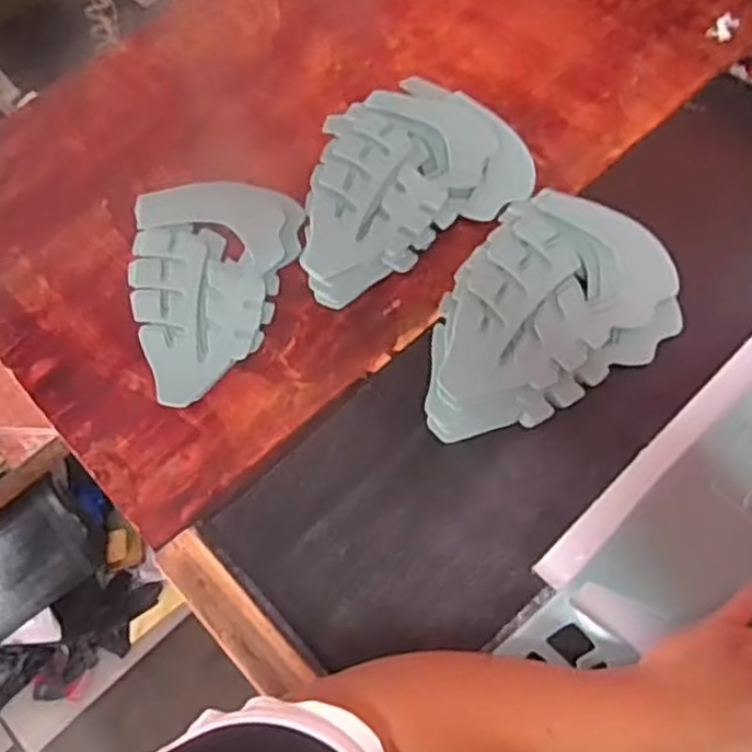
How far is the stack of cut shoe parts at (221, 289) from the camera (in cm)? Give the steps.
Endpoints: (189, 184), (189, 406)
Actual size ≈ 17.7 cm
Apparent size = 406 - 184 = 222 px
Focal length ≈ 760 px
Depth = focal length × actual size / apparent size = 760 × 17.7 / 222 = 60.6 cm
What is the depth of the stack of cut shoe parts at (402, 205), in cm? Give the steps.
Endpoints: (301, 267), (522, 139)
Actual size ≈ 20.9 cm
Apparent size = √((522 - 301)² + (267 - 139)²) = 255 px
Depth = focal length × actual size / apparent size = 760 × 20.9 / 255 = 62.3 cm
